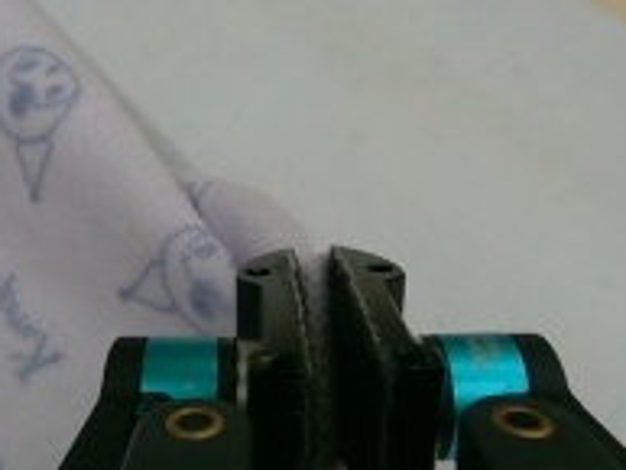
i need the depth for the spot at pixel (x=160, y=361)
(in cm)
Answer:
8.4
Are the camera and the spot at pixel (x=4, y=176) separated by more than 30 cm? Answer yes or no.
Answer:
no
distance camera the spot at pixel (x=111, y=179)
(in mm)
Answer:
168
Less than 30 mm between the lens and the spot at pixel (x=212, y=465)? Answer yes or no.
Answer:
no
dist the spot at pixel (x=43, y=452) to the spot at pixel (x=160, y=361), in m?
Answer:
0.096
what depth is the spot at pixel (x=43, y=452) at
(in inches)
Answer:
6.3
